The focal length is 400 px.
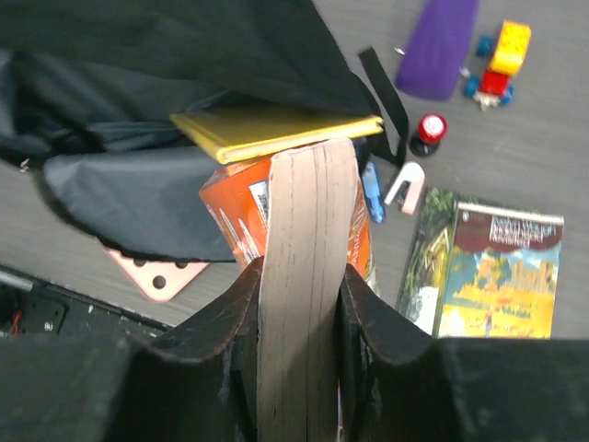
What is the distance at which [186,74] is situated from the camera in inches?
10.88

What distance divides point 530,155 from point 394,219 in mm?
210

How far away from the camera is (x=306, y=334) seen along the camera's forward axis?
0.109 m

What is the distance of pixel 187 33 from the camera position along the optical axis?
26.7 centimetres

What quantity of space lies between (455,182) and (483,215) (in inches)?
2.76

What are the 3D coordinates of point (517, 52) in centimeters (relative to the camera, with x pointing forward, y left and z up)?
(47.7, -27.6, 20.9)

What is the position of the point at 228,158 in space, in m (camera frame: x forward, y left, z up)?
(0.304, 0.049, 0.047)

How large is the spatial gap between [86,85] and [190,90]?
0.111 meters

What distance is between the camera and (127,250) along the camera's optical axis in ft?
1.409

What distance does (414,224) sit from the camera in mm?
548

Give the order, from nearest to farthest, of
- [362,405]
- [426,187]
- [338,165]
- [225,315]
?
[362,405], [225,315], [338,165], [426,187]

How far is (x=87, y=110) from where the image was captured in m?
0.389

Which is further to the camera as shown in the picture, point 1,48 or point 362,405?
point 1,48

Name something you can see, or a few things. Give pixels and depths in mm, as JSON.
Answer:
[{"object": "small toy", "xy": [499, 64], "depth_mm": 489}, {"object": "yellow book", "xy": [269, 129], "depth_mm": 351}]

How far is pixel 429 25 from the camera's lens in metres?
0.452

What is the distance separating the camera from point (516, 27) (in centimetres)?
48.0

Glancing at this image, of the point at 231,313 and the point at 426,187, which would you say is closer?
the point at 231,313

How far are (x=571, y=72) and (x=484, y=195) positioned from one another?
0.220 metres
